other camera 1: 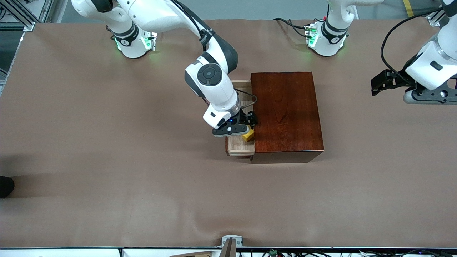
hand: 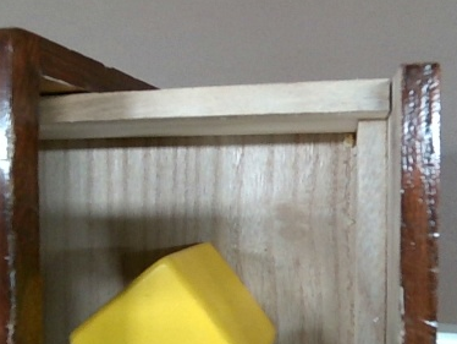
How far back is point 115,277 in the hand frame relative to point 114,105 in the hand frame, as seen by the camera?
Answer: 3.3cm
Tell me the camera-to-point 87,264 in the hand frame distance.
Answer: 19.2cm
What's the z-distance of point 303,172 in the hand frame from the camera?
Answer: 17.4cm
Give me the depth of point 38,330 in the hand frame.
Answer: 13.6cm
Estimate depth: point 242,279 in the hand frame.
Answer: 17.9cm
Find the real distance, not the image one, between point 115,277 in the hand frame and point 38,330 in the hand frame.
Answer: 5.4cm
